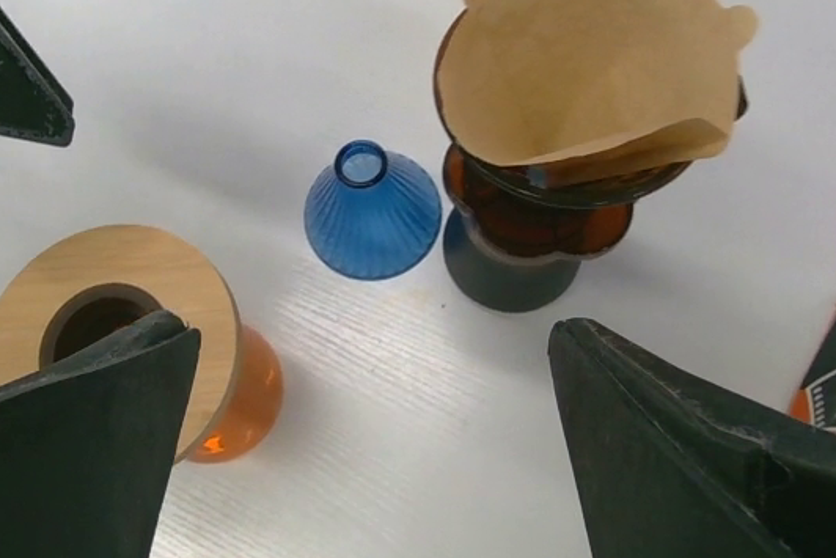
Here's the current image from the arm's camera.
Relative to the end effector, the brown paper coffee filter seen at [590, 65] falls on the right.
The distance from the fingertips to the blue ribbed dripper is twenty-seven centimetres.
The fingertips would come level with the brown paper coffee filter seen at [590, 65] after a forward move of sixteen centimetres.
